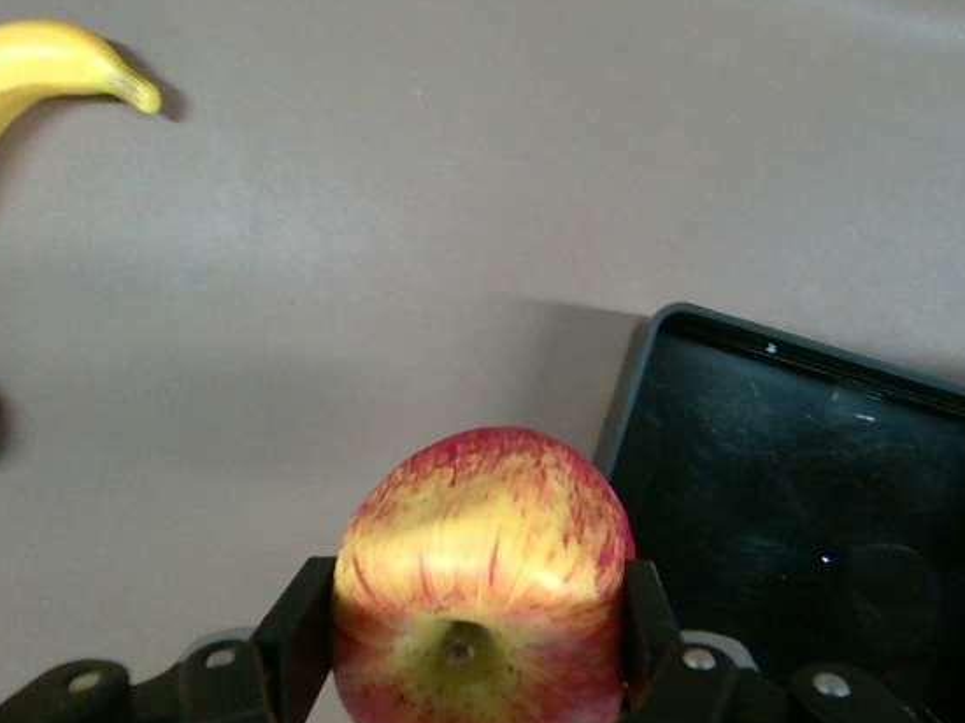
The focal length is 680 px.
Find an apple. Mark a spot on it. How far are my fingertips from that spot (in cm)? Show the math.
Where the fingertips would meet: pixel (478, 612), depth ≈ 16.4 cm
Apple: pixel (481, 620), depth ≈ 13.2 cm
Forward = object depth - fingertip depth = 13.2 - 16.4 = -3.2 cm
Right of the fingertips ≈ 0.3 cm
Down from the fingertips ≈ -1.0 cm
Straight-line distance = √(forward² + right² + down²) = √((-3.2)² + 0.3² + (-1.0)²) = 3.4 cm
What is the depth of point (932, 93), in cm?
37.7
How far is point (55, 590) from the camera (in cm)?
42.7
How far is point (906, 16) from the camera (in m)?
0.374
